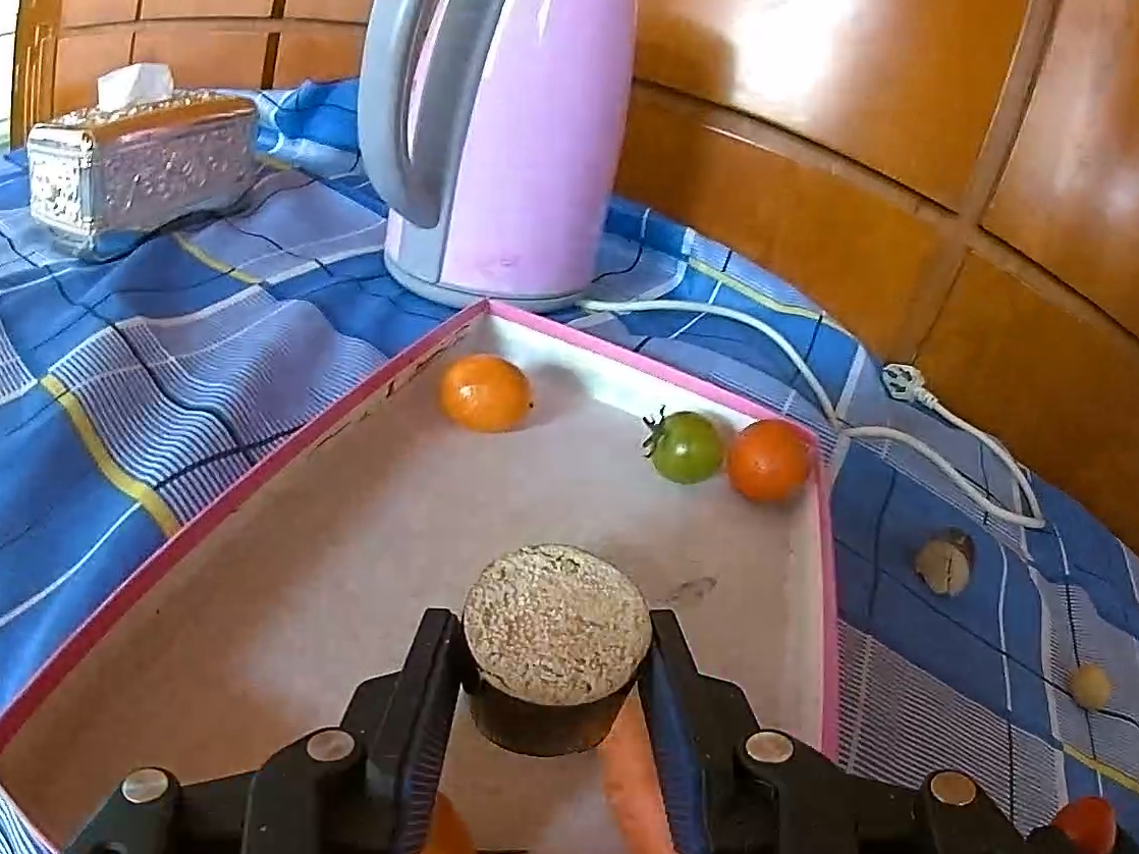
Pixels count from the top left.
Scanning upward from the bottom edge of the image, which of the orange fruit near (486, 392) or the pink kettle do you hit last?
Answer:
the pink kettle
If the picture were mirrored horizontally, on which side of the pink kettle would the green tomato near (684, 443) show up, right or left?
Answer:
left
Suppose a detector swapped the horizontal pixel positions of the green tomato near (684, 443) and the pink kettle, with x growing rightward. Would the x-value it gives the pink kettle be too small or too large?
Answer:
too large
